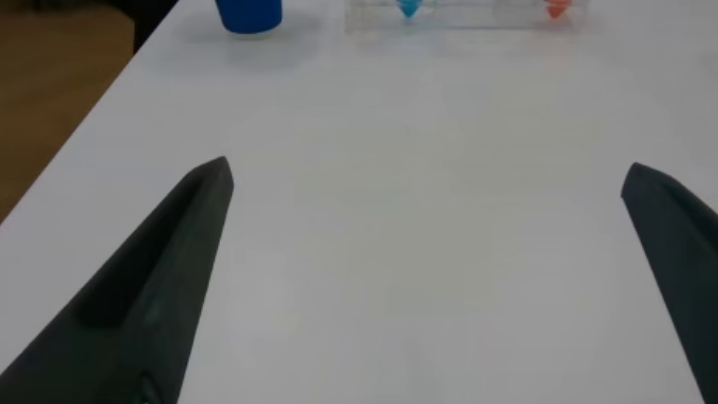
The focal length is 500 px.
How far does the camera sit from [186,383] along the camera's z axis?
24.0cm

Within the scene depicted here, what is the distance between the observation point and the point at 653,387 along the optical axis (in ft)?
0.74

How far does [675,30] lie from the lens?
0.48m

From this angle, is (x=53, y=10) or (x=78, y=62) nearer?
(x=78, y=62)

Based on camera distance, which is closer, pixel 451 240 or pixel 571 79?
pixel 451 240

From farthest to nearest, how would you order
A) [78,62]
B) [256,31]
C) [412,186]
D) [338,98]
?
[78,62] > [256,31] > [338,98] > [412,186]

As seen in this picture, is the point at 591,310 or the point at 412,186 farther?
the point at 412,186

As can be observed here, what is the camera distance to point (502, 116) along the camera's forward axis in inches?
15.18

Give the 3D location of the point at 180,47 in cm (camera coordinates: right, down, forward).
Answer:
(-17.0, -14.8, 48.5)

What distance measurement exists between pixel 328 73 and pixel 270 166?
130 mm

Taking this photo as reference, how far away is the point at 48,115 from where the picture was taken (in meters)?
1.77

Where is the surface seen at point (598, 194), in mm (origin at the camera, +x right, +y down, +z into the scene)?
(157, -5, 321)

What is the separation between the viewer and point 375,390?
0.766 feet

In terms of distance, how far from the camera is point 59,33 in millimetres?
2227

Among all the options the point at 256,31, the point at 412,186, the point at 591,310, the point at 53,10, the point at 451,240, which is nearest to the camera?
the point at 591,310

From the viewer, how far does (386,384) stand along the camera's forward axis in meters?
0.23

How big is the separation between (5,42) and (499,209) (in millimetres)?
2544

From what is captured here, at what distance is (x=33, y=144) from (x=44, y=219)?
1573 mm

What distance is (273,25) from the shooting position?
1.622 ft

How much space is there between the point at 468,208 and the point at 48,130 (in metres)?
1.78

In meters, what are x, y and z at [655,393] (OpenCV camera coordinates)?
(0.137, 0.089, 0.224)

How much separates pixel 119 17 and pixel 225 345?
249.5 cm

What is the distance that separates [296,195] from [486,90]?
7.57 inches
